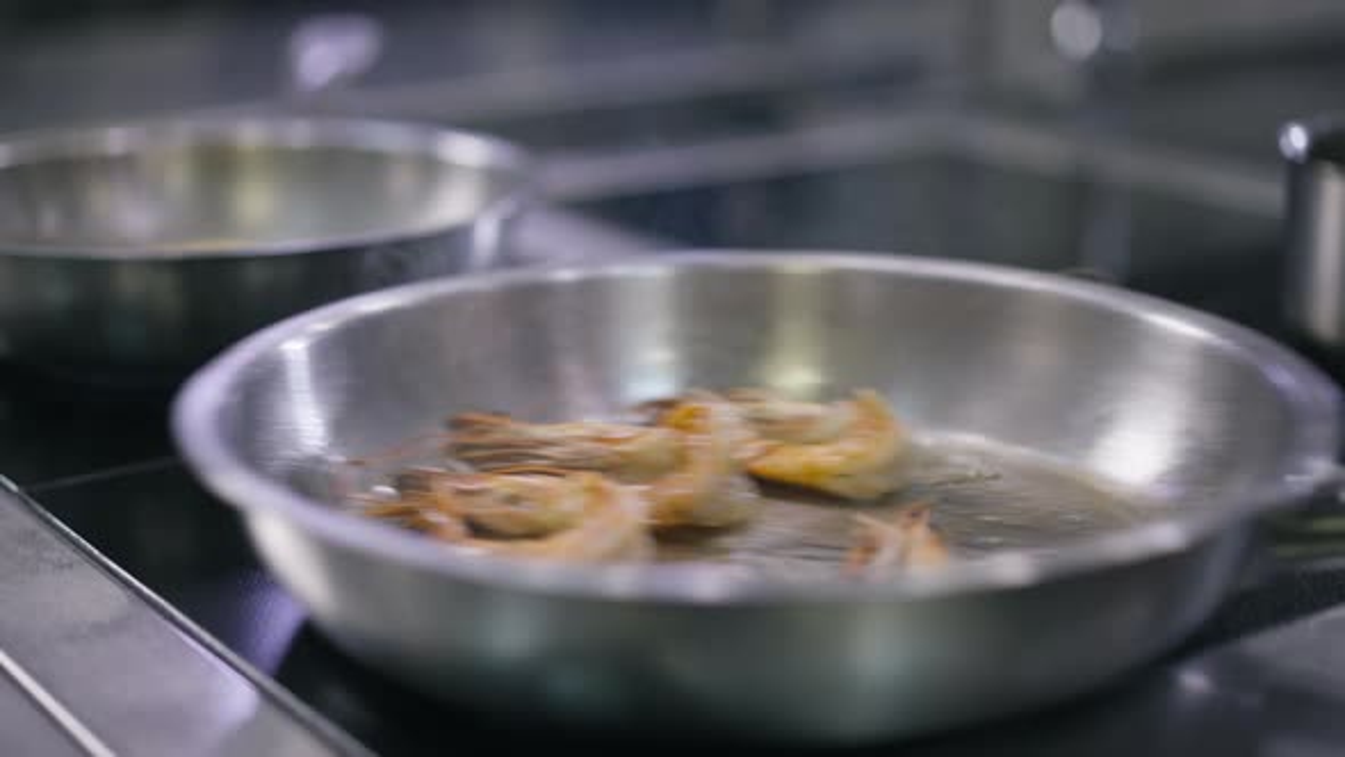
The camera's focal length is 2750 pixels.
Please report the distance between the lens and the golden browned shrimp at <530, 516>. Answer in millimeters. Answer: 650 mm
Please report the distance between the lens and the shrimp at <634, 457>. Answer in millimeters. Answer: 695 mm
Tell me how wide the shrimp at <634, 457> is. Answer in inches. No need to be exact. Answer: 1 in
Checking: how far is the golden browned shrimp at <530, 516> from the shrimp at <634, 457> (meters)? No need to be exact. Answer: 0.05 m
